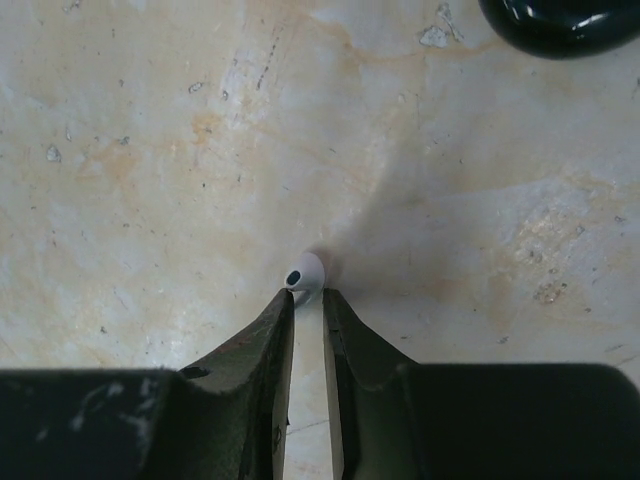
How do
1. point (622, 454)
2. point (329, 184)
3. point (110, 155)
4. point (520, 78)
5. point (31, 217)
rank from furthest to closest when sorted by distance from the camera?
1. point (31, 217)
2. point (110, 155)
3. point (329, 184)
4. point (520, 78)
5. point (622, 454)

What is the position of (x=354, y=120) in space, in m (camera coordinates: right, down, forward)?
(0.011, -0.041, 0.130)

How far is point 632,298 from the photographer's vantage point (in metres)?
0.117

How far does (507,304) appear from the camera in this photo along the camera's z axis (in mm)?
130

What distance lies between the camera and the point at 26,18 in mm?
162

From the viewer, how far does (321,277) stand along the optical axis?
14.9cm

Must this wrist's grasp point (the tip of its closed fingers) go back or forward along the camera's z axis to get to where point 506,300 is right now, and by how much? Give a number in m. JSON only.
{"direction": "back", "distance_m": 0.019}

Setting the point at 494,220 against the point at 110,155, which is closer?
the point at 494,220

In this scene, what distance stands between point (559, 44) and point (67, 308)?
0.239 metres

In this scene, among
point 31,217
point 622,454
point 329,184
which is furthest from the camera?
point 31,217

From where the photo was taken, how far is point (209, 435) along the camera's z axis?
0.042m

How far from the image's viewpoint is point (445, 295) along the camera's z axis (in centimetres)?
13.6

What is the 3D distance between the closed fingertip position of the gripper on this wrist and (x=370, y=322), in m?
0.025

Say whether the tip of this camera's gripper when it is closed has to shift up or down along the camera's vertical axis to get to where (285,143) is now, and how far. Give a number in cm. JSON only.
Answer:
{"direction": "up", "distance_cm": 5.6}

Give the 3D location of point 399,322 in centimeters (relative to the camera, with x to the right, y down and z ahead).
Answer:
(2.9, 2.9, 14.5)

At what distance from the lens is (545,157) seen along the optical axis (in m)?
0.114

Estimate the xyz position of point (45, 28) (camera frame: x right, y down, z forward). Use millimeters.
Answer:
(-113, -89, 160)

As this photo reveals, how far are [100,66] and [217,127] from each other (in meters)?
0.058

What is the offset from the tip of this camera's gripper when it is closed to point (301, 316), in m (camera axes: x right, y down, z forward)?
(-0.004, 0.010, 0.010)

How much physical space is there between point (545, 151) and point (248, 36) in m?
0.102

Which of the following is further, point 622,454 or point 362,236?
point 362,236

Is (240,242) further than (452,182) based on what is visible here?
Yes

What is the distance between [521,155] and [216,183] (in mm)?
108

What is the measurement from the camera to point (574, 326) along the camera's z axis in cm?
12.5

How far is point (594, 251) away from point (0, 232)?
27.0 cm

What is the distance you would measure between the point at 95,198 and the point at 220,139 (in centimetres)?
7.4

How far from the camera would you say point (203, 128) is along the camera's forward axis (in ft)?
0.489
